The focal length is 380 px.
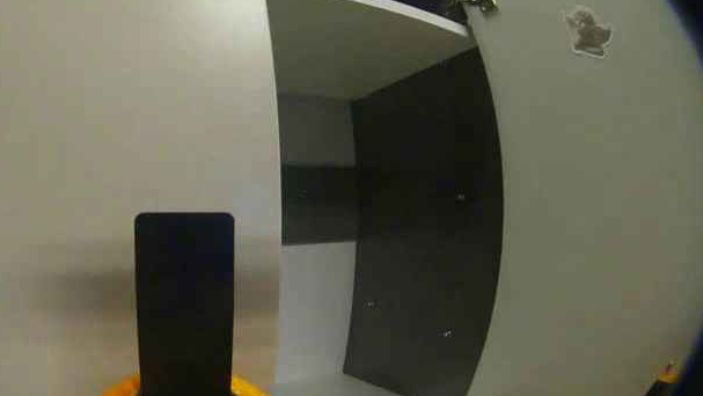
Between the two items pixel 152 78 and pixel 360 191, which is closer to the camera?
pixel 152 78

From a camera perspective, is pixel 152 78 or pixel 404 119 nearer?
pixel 152 78

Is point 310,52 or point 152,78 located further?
point 310,52

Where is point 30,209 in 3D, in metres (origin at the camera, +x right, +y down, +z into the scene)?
(-0.135, 0.004, 0.114)

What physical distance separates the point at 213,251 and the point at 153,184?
0.071 meters

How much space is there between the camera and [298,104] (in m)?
0.481

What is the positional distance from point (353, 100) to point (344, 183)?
13.7cm

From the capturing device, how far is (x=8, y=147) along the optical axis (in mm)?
109

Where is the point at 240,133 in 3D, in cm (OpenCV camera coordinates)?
(-5.3, -3.6, 17.3)

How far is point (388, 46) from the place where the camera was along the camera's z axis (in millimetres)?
362

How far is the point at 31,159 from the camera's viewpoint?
11.5 centimetres

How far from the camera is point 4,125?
0.107m

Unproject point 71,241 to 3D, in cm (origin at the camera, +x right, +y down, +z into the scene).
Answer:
(-11.8, 2.2, 12.4)

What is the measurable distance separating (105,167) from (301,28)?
24.7 centimetres

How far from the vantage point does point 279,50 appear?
35.2 centimetres

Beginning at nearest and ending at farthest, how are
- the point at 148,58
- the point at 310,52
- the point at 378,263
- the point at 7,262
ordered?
1. the point at 7,262
2. the point at 148,58
3. the point at 310,52
4. the point at 378,263

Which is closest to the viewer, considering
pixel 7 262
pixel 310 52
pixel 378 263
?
pixel 7 262

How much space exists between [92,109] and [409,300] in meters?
0.425

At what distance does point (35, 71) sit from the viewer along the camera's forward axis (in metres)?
0.116

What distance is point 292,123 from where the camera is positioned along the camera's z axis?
0.473 metres

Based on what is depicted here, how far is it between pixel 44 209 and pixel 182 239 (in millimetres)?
84

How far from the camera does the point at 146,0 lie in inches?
5.80

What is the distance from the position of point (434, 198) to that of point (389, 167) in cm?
8.9
